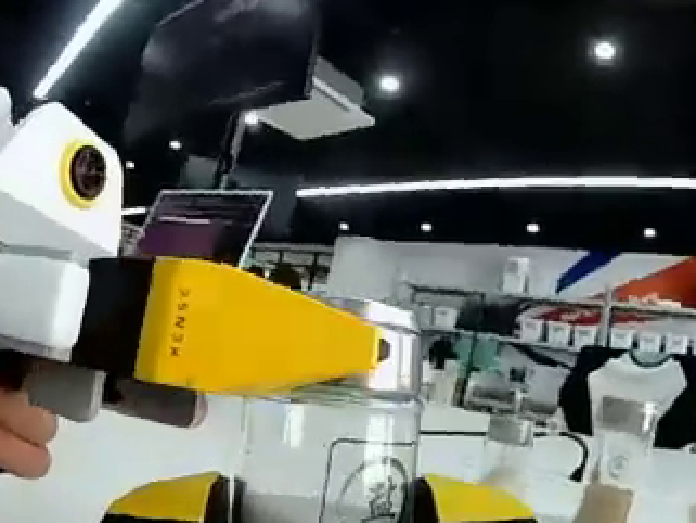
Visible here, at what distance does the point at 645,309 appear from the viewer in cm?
417.7

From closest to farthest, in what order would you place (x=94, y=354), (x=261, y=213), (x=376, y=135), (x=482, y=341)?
(x=94, y=354) < (x=261, y=213) < (x=482, y=341) < (x=376, y=135)

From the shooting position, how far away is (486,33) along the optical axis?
9.105 feet

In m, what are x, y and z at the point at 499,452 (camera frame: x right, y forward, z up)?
(0.131, 0.352, -0.161)

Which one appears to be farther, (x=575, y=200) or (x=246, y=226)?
(x=575, y=200)

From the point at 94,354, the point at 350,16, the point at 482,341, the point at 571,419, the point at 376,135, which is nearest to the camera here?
the point at 94,354

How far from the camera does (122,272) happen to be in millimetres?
87

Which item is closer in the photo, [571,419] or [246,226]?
[246,226]

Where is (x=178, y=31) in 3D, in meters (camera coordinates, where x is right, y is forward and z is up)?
(-0.402, 0.962, 0.563)

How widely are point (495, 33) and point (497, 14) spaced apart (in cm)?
19.1

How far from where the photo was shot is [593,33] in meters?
2.414

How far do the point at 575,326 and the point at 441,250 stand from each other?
2.068 m

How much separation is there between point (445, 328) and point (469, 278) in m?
0.736

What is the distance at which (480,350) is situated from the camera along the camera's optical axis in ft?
13.028

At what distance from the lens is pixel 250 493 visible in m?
0.092

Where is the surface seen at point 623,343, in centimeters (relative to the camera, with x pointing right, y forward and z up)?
(295.5, 422.0, -85.5)

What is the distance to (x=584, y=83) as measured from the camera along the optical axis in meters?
2.921

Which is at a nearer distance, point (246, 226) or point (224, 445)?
point (224, 445)

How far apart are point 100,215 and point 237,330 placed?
11.8 cm

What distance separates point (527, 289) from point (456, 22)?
348.8cm

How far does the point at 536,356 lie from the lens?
4791 mm

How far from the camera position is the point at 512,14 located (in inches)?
99.40

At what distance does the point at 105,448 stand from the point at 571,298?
17.251 ft
